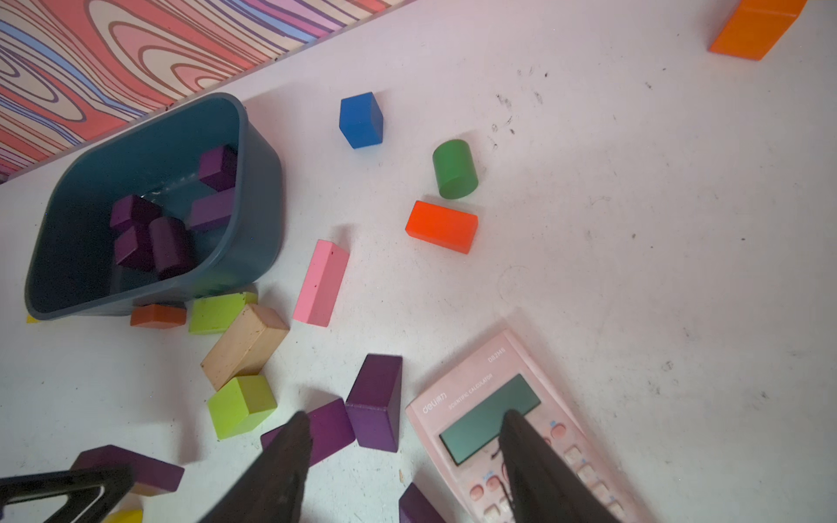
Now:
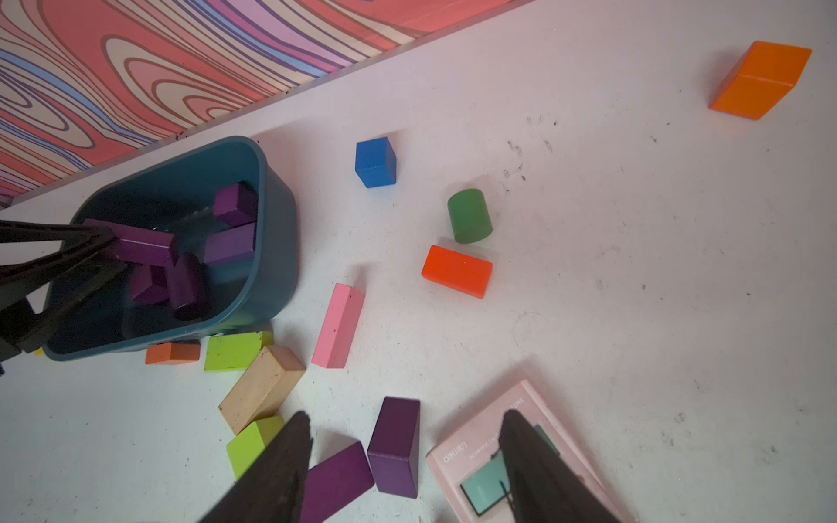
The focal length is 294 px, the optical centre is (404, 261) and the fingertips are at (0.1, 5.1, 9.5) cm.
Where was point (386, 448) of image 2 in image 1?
[365, 401]
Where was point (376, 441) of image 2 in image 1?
[355, 393]
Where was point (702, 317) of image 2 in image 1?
[694, 264]
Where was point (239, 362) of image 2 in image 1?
[222, 322]
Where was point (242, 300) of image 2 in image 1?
[220, 252]
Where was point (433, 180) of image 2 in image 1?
[420, 138]
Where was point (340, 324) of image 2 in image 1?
[322, 279]
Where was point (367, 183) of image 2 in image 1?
[353, 143]
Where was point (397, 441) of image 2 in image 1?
[377, 395]
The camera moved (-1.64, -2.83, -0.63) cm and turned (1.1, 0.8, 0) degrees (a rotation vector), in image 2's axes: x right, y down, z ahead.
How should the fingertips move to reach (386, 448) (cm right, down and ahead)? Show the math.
Match in image 1: (365, 401)
Lens distortion: small, but non-square pixels can throw off triangulation
Estimated depth ≈ 19.6 cm
Right of the camera ≈ -1.2 cm
Down from the camera ≈ 11.7 cm
Offset = (right, down, depth) - fingertips = (-1.2, 11.7, 19.6) - (0.1, 5.1, 9.5) = (-1.3, 6.6, 10.1) cm
Would closing now pinch that exact spot? no
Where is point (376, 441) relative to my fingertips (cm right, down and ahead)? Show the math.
Match in image 1: (355, 393)
Lens distortion: small, but non-square pixels can throw off triangulation
Estimated depth ≈ 20.1 cm
Right of the camera ≈ -1.9 cm
Down from the camera ≈ 11.5 cm
Offset = (right, down, depth) - fingertips = (-1.9, 11.5, 20.1) - (0.1, 5.1, 9.5) = (-2.0, 6.4, 10.6) cm
Would closing now pinch that exact spot? no
